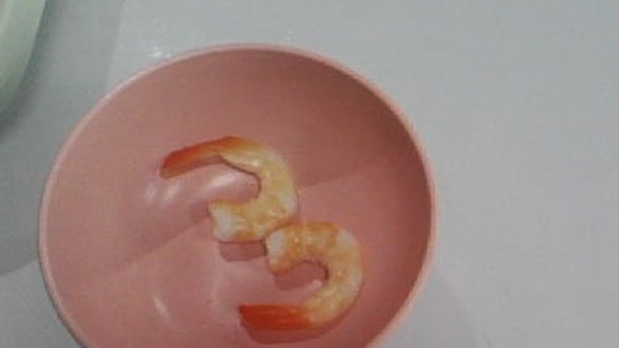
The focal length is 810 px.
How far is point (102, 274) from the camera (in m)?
0.294
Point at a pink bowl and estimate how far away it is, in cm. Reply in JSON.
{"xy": [143, 284], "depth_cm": 31.0}
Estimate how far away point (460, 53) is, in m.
0.371
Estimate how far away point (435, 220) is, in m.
0.270
